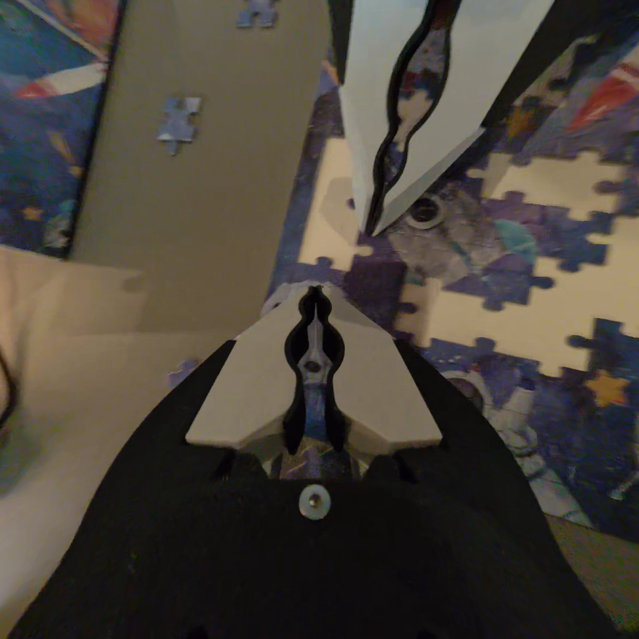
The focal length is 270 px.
In the comparison between the spot at pixel 591,238 and the spot at pixel 148,314, the closer to the camera is the spot at pixel 591,238.
The camera sees the spot at pixel 465,459 at a depth of 6.1 cm.
The distance between the camera and the spot at pixel 474,44 comes out to 8.8 cm.
The distance between the lens and the spot at pixel 343,270 is 15.6 cm.
In this image, the depth of the spot at pixel 85,178 is roughly 19.3 cm.
